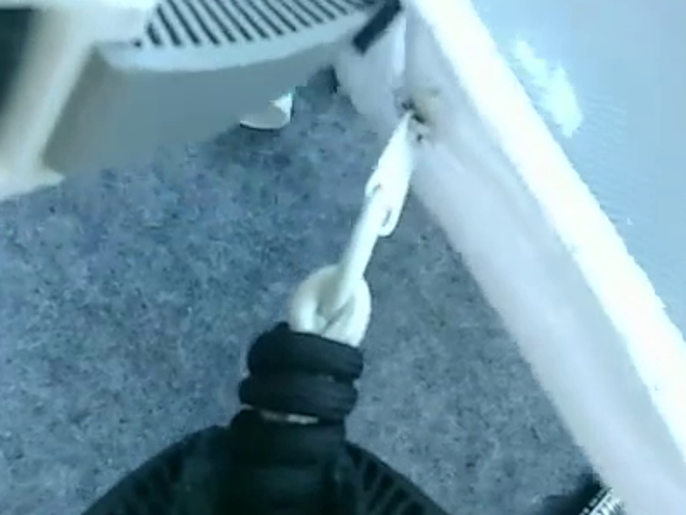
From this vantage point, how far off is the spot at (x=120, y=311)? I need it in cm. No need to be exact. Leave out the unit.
22
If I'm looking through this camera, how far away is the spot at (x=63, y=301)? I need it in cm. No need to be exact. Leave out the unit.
22
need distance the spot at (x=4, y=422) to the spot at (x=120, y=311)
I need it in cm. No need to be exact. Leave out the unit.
4
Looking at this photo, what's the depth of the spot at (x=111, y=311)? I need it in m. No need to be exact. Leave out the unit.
0.22
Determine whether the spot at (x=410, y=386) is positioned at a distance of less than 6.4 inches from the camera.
no
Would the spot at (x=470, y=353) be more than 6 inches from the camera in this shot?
yes
